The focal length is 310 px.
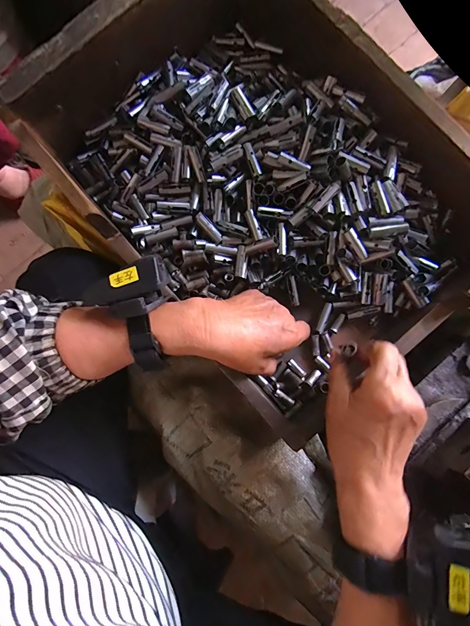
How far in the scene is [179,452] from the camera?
1.229ft

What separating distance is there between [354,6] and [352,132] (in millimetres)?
949

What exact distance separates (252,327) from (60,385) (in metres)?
0.18

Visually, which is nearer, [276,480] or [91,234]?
[276,480]

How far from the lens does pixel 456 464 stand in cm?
27.2

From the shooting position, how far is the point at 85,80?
1.104 feet

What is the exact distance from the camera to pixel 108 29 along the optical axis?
314 mm

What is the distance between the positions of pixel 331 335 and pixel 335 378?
9.9 centimetres

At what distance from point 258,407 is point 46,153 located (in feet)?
1.08

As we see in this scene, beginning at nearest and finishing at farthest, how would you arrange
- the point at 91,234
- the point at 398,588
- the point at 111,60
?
the point at 398,588 → the point at 111,60 → the point at 91,234

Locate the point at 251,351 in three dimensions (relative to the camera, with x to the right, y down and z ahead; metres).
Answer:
(0.015, 0.037, 0.286)

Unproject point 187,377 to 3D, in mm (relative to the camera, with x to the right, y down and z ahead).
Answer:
(-58, 82, 379)

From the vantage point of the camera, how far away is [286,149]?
13.90 inches

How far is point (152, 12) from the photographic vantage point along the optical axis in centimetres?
33.0

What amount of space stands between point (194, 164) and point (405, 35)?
3.286ft

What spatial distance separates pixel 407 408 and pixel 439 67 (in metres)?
0.69

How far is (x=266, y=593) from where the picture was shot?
657mm

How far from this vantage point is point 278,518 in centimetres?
34.5

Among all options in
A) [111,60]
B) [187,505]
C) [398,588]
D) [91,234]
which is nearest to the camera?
[398,588]

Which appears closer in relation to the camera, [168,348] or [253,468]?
[168,348]

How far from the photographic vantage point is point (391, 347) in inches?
10.45

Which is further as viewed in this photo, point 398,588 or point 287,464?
point 287,464

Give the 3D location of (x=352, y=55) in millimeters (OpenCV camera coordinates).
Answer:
(186, -404, 511)
